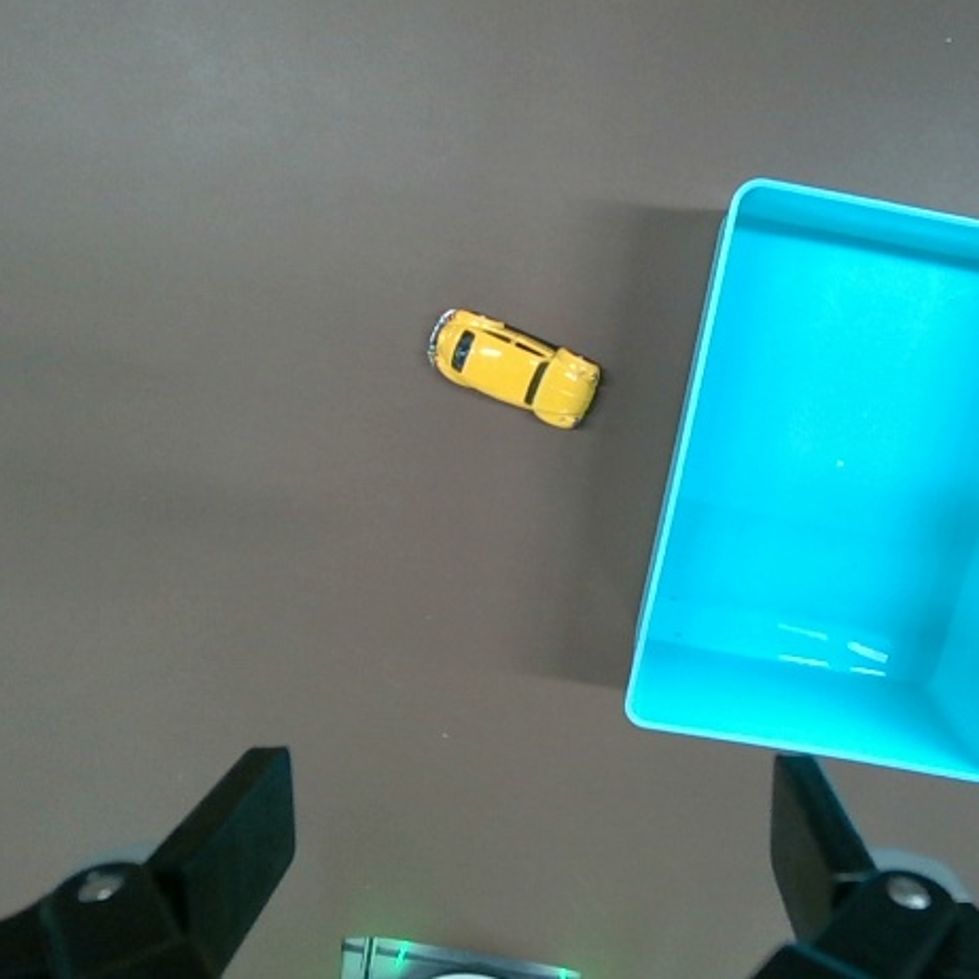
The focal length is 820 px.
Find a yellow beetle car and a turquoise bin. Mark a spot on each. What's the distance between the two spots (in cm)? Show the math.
Yellow beetle car: pixel (477, 352), depth ≈ 51.1 cm
Turquoise bin: pixel (916, 386), depth ≈ 54.3 cm
Difference in the image plane ≈ 28.7 cm
Depth difference = 54.3 − 51.1 = 3.2 cm
Straight-line distance = √(difference in the image plane² + depth difference²) = √(28.7² + 3.2²) = 28.9 cm
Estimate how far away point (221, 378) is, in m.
0.551
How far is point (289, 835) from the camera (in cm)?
14.8
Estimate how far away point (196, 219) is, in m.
0.525
